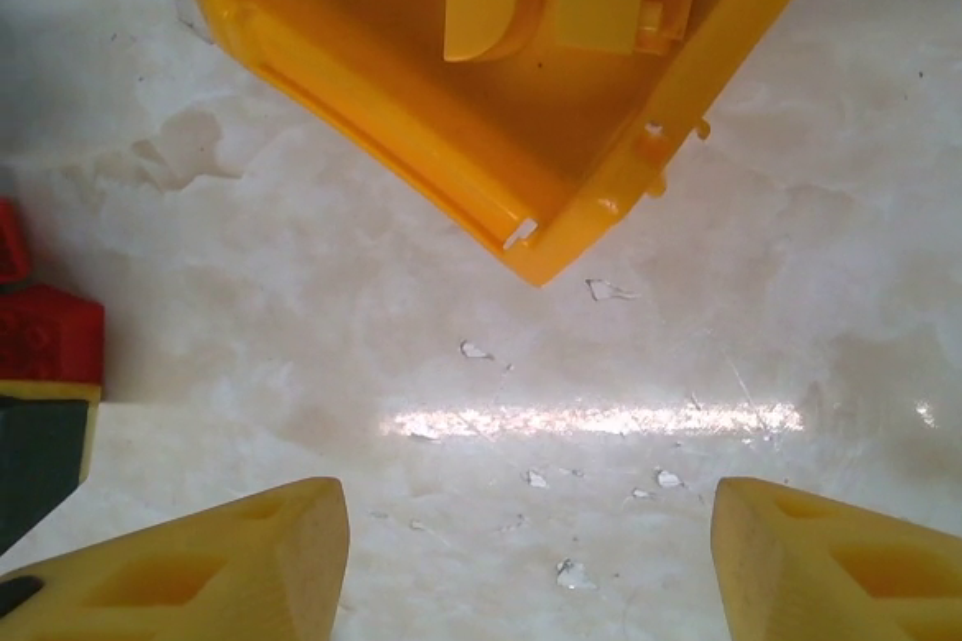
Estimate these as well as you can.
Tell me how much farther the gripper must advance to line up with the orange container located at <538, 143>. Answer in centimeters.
The orange container located at <538, 143> is 13 cm ahead.
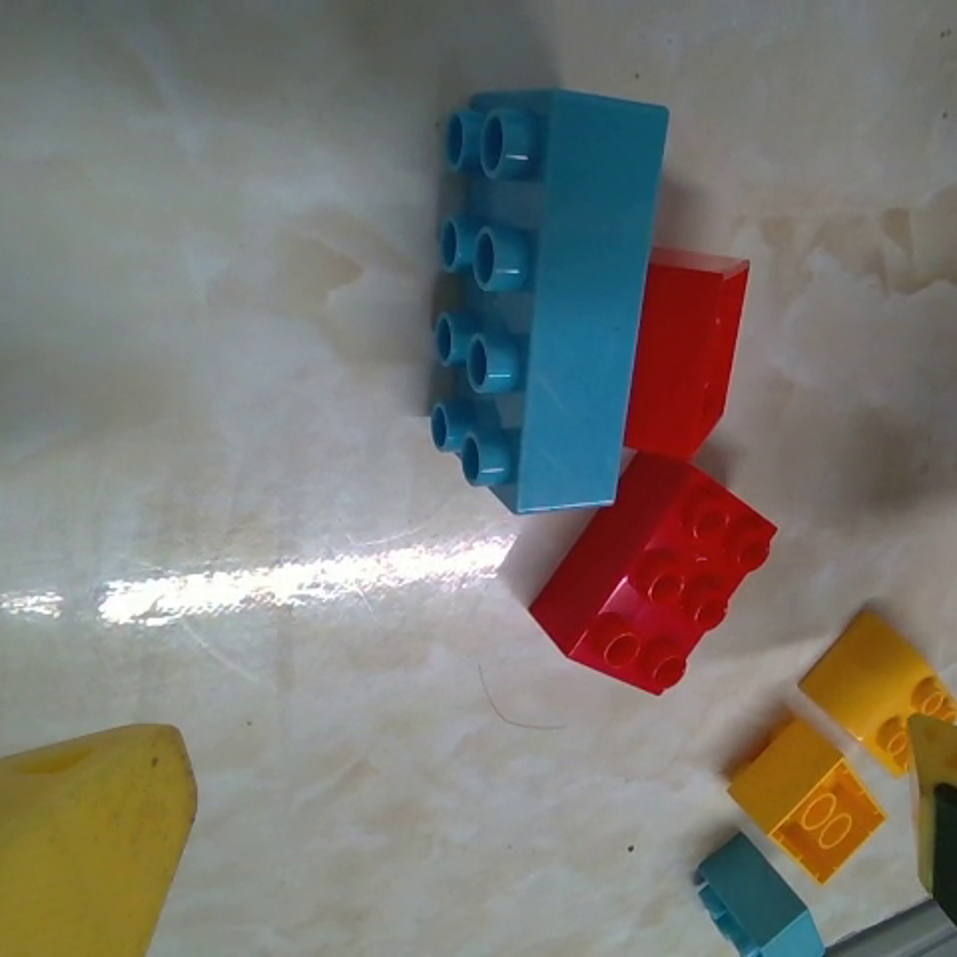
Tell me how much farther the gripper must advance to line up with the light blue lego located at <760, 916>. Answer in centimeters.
The light blue lego located at <760, 916> is 9 cm ahead.
